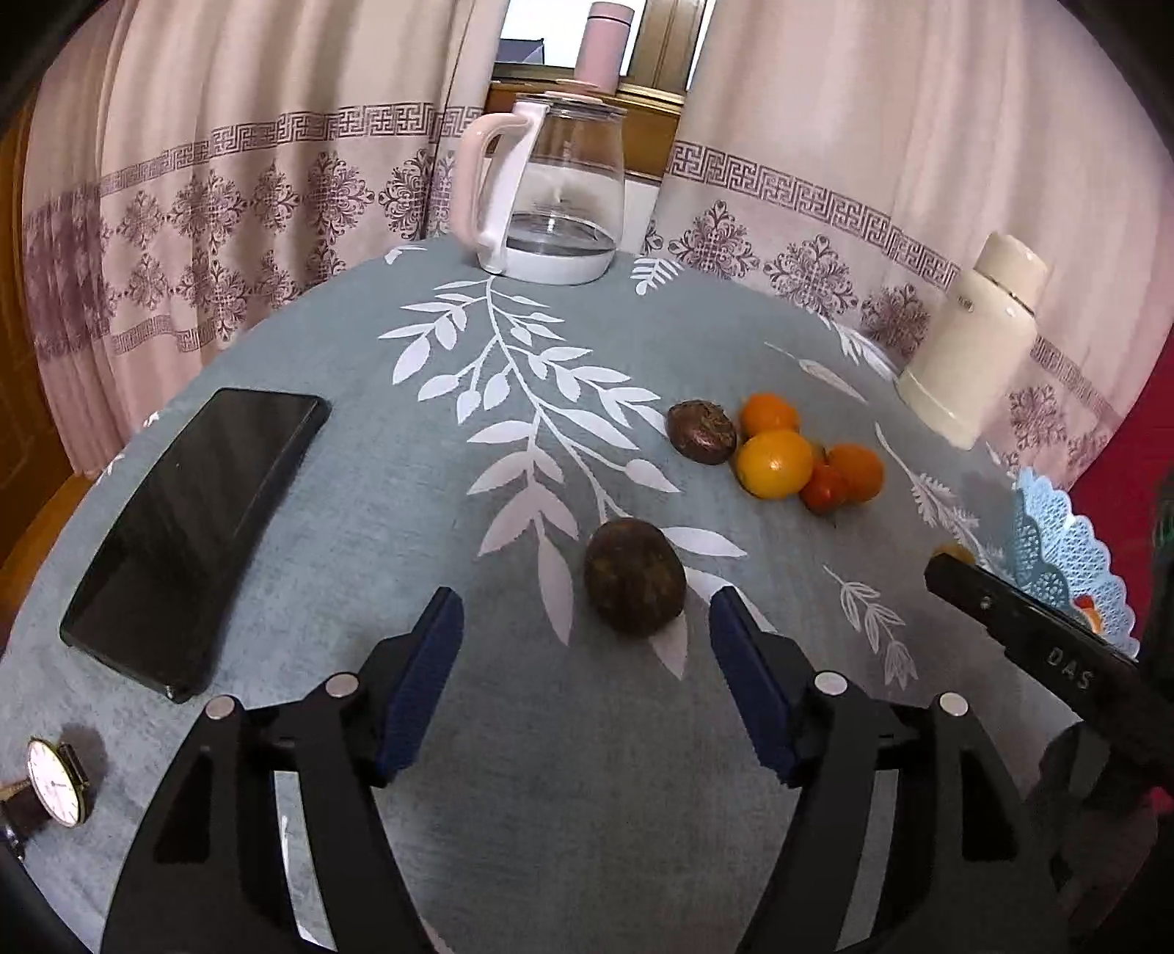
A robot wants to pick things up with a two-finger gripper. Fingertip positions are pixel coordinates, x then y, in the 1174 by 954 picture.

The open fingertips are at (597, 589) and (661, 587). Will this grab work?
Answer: No

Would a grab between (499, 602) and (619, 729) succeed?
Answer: No

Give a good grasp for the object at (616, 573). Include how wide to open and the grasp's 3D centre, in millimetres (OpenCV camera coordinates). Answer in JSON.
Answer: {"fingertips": [[557, 547], [704, 627]], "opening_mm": 64, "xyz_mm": [18, 40, 167]}

